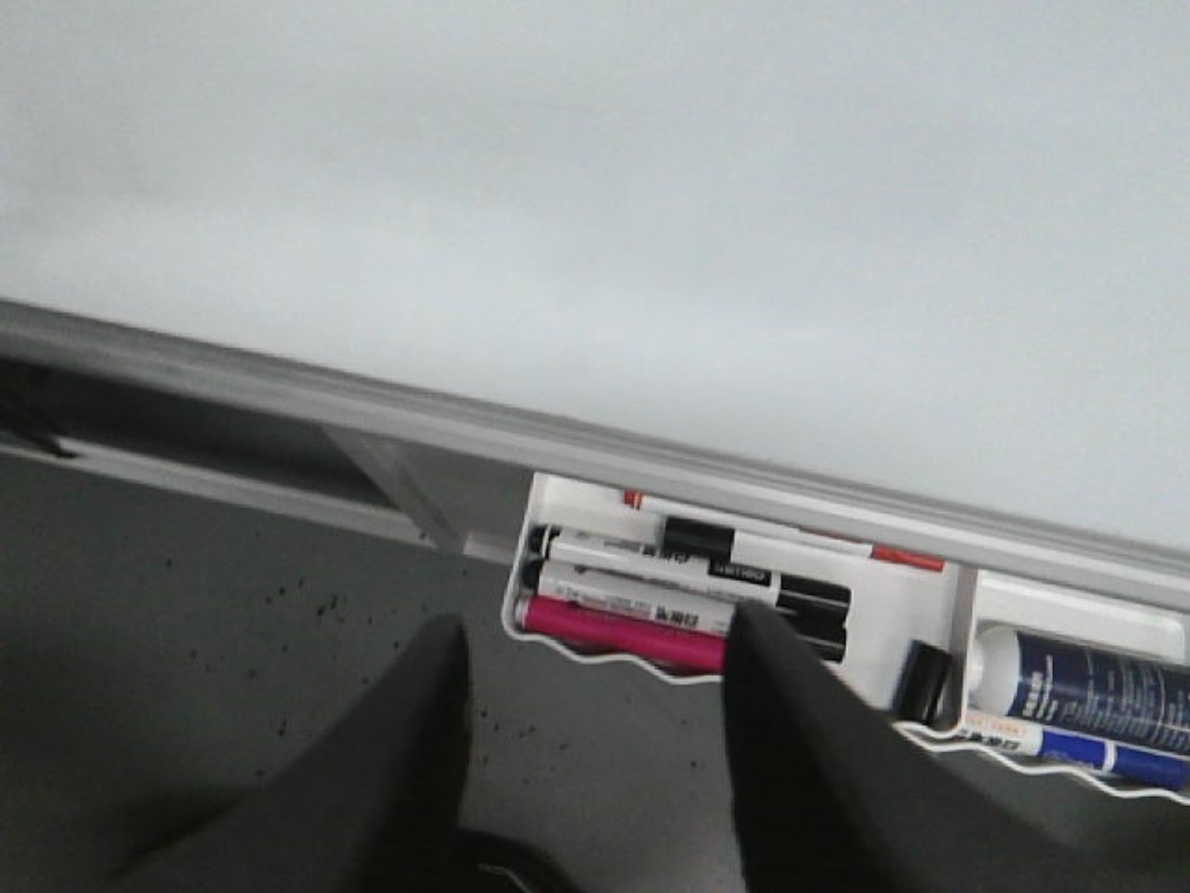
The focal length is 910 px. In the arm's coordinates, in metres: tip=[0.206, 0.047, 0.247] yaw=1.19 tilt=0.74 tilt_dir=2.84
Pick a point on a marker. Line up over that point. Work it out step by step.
Marker: at (729, 581)
Where the gripper would land: (674, 779)
Offset right in the image ~ 0.036 m
Offset up in the image ~ 0.072 m
Image right, in the arm's axes = (cos(yaw), sin(yaw)) = (cos(1.19), sin(1.19)) = (0.372, 0.928)
Image up, in the arm's axes = (-sin(yaw), cos(yaw)) = (-0.928, 0.372)
Move = offset right * image right + offset up * image up = 0.036 * (0.372, 0.928) + 0.072 * (-0.928, 0.372) = (-0.053, 0.060) m
Goal = tip + move = (0.206, 0.047) + (-0.053, 0.060) = (0.153, 0.107) m
Distance to move = sqrt((-0.053)**2 + 0.060**2) = 0.080 m
Lined up already (within 0.02 m)? 0.080 >= 0.02, so no
